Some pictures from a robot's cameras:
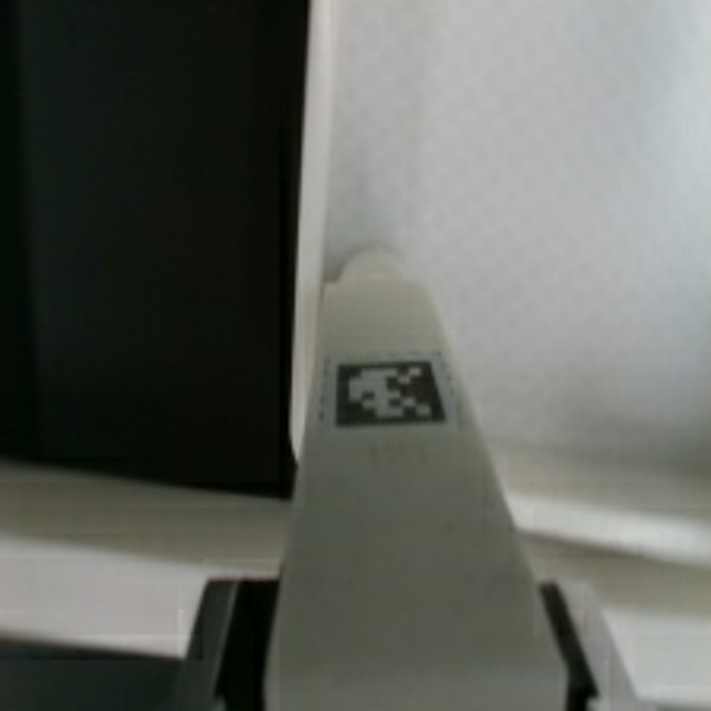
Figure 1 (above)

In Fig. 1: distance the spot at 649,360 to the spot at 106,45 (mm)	194
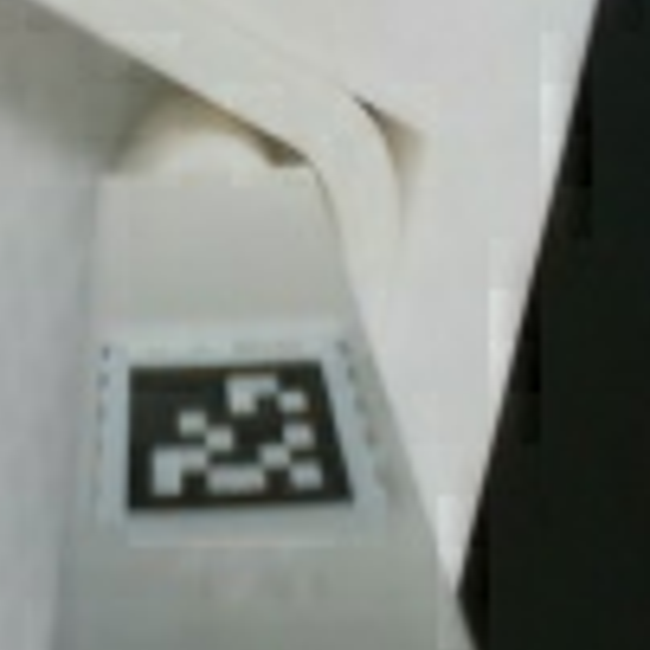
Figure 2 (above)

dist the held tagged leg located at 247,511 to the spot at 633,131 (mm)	124
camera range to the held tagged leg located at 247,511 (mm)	89
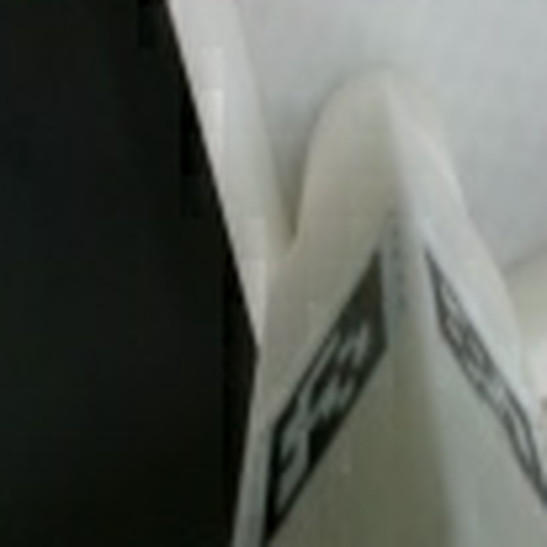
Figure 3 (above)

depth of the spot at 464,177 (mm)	180
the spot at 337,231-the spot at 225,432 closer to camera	spot at 337,231
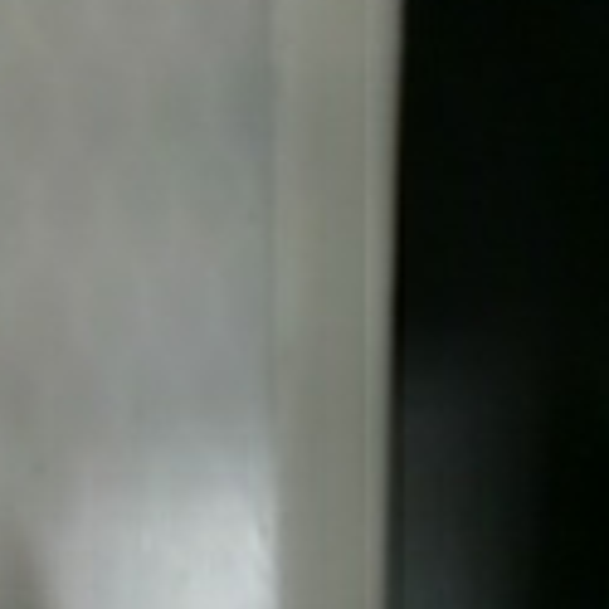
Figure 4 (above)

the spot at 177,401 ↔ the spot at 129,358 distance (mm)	6
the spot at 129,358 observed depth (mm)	82
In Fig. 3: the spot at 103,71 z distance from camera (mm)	184
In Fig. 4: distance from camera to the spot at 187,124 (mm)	77
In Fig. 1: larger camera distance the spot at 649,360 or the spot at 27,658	spot at 27,658
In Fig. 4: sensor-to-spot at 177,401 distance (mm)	83
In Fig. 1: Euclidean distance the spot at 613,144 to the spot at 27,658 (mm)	248
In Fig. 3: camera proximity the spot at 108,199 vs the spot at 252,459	spot at 252,459
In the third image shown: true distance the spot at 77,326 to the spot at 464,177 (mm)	89
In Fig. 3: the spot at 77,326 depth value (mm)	195
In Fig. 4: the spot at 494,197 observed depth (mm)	72
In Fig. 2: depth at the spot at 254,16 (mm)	147
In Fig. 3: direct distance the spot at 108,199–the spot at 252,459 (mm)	86
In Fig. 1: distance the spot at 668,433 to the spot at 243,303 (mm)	154
